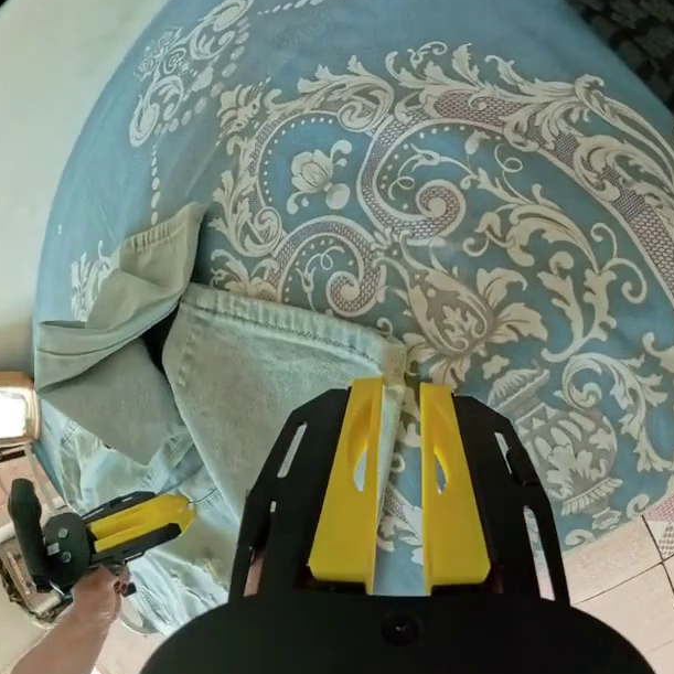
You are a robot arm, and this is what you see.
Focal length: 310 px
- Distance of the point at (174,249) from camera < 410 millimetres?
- Yes.
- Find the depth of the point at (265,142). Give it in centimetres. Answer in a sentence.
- Measured from the camera, the point at (265,142) is 21.6 centimetres away.
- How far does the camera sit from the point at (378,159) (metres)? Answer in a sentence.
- The point at (378,159) is at a depth of 0.176 metres.
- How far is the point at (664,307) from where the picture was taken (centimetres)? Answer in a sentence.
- Relative to the camera, the point at (664,307) sits at a depth of 10.3 centimetres.
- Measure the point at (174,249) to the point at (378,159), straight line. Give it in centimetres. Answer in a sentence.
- distance from the point at (174,249) to the point at (378,159) is roughly 18.5 centimetres
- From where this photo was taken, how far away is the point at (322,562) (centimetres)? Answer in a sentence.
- Relative to the camera, the point at (322,562) sits at a depth of 5.5 centimetres.
